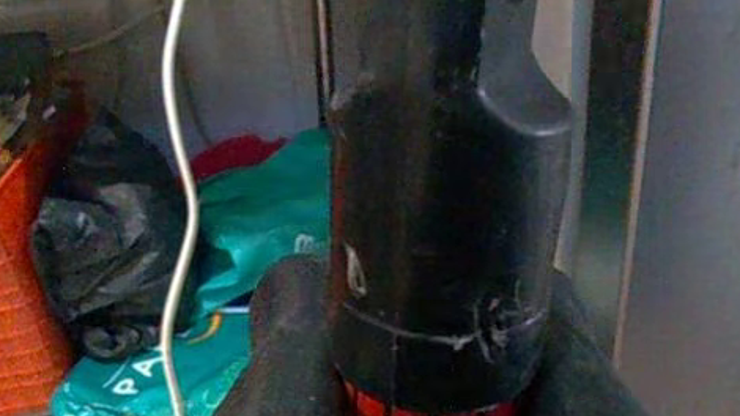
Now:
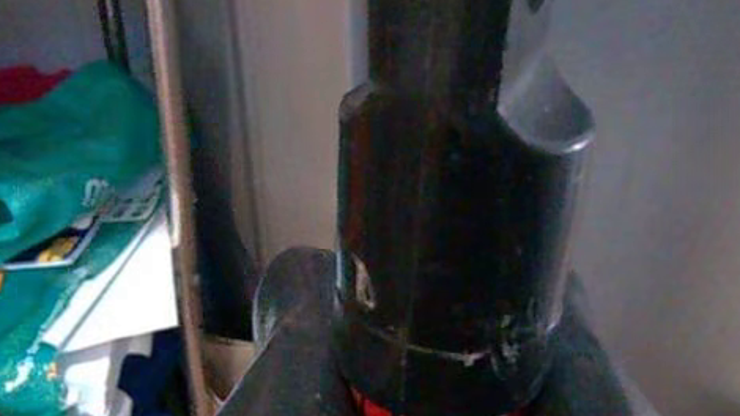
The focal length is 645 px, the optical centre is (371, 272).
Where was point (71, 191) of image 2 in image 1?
[283, 244]
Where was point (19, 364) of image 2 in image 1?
hidden
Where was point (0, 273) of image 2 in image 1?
[218, 315]
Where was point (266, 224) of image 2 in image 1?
hidden
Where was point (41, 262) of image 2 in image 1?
hidden
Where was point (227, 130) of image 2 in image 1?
hidden
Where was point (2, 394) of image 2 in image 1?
out of view
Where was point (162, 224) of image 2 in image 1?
hidden
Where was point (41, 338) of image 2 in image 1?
hidden
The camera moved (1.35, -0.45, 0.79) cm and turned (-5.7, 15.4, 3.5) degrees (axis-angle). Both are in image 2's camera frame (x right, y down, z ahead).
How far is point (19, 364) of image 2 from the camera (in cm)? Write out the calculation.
Same point in image 1: hidden, so can't triangulate
Estimated depth ~ 46.4 cm
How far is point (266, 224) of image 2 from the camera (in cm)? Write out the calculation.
Same point in image 1: hidden, so can't triangulate
Estimated depth ~ 57.3 cm
